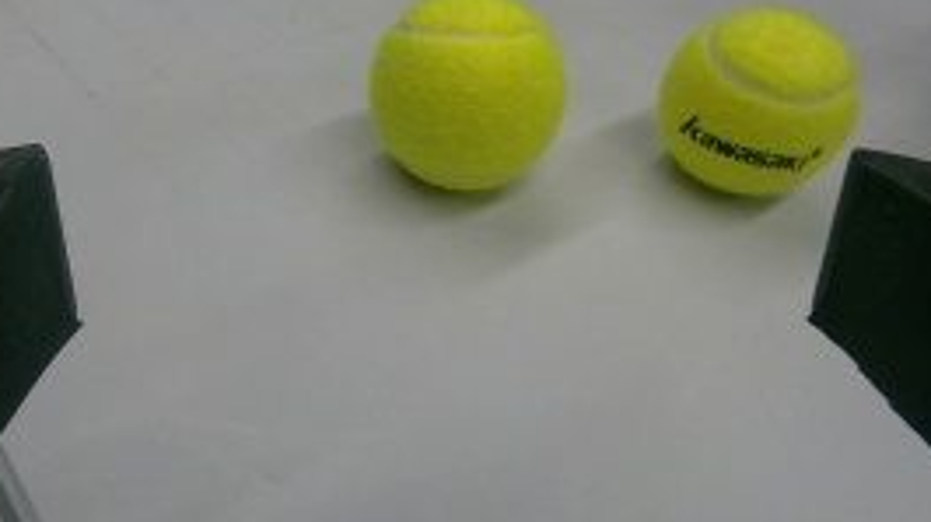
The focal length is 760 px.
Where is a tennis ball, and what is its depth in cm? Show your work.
Pixel: (467, 64)
Edge pixels: (372, 89), (565, 89)
Apparent size = 565 - 372 = 193 px
Physical size ≈ 6.2 cm
Distance = focal length · physical size / apparent size = 760 · 6.2 / 193 = 24.4 cm
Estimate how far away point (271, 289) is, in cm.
22.0
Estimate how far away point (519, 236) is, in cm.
25.2
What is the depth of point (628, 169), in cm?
29.0
